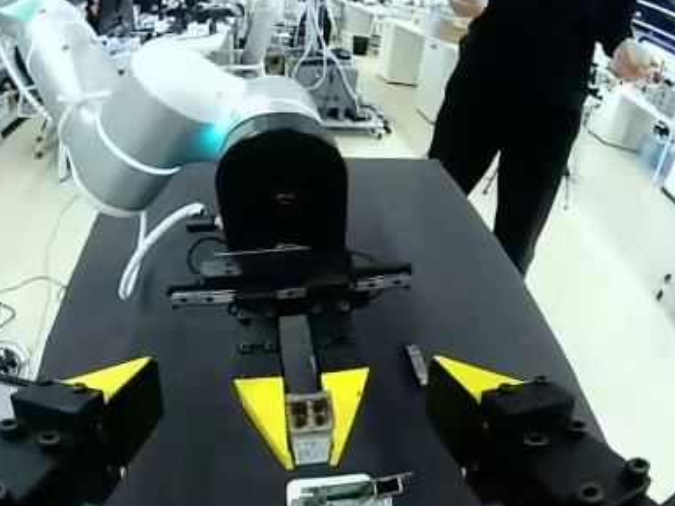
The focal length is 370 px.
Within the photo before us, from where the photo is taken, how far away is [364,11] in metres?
4.249

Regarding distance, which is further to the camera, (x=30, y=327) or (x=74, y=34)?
(x=30, y=327)

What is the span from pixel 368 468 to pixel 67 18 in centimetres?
59.4

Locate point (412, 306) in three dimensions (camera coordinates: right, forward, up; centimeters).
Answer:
(9.8, 47.6, -7.0)

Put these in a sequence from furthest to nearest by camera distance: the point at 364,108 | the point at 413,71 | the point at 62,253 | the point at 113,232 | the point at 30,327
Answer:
the point at 413,71 → the point at 364,108 → the point at 62,253 → the point at 30,327 → the point at 113,232

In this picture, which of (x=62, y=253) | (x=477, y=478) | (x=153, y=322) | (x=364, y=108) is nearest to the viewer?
(x=477, y=478)

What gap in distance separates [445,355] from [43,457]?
42.8 cm

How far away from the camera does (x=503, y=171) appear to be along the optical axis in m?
1.002

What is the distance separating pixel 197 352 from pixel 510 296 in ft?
1.407

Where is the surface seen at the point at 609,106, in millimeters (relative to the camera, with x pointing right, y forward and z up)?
(3381, 3389, 1714)

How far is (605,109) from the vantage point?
3457 mm

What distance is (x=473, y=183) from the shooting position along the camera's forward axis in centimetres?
109.7

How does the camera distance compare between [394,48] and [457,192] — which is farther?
[394,48]

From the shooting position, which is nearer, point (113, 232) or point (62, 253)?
point (113, 232)

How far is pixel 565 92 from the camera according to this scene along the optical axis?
2.435 feet

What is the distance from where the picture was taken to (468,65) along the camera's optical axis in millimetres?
867

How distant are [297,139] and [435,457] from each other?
329 mm

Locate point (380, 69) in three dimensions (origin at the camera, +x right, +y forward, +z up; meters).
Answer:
(0.531, 3.914, 2.111)

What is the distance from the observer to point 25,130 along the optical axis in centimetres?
243.8

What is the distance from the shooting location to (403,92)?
141.39 inches

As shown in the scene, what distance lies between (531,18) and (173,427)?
1.027 meters

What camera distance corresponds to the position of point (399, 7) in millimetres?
3795

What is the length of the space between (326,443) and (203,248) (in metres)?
0.453
